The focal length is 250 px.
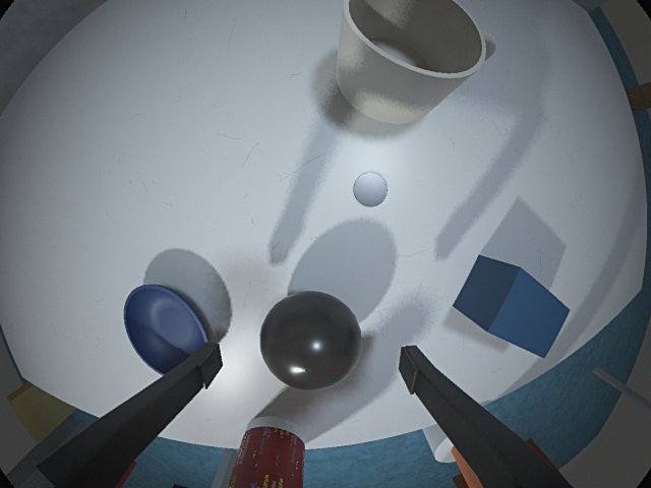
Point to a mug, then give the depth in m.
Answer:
[413,43], 0.153 m

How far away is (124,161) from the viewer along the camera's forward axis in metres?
0.17

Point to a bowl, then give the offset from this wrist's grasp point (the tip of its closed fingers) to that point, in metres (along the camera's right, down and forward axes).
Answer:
[163,326], offset (-0.143, 0.009, 0.055)

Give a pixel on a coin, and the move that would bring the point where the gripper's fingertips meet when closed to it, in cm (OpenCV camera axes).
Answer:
(370, 189), offset (4.4, -10.9, 4.6)

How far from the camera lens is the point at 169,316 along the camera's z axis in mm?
186

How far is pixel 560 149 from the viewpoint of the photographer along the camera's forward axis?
0.576 ft

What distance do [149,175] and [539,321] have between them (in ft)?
1.17

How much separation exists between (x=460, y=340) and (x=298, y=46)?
0.30 metres

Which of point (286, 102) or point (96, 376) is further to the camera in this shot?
point (96, 376)

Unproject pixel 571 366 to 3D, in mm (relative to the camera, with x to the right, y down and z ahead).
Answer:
(1831, 913, 999)

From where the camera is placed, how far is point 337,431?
0.21 metres

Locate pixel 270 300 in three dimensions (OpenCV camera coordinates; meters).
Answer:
(-0.044, 0.045, 0.189)

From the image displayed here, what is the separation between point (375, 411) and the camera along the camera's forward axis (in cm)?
20.6

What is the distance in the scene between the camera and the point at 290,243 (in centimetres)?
18.4

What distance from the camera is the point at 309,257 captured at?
0.608 ft

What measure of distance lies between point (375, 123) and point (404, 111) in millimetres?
30

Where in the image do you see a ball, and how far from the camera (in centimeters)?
(310, 341), 12.5 centimeters

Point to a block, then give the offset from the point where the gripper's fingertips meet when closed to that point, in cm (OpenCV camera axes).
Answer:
(512,305), offset (14.2, -2.5, 0.4)

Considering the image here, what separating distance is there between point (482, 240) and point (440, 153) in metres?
0.08

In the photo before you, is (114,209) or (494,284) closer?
(494,284)

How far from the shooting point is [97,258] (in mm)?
182

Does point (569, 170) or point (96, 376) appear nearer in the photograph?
point (569, 170)
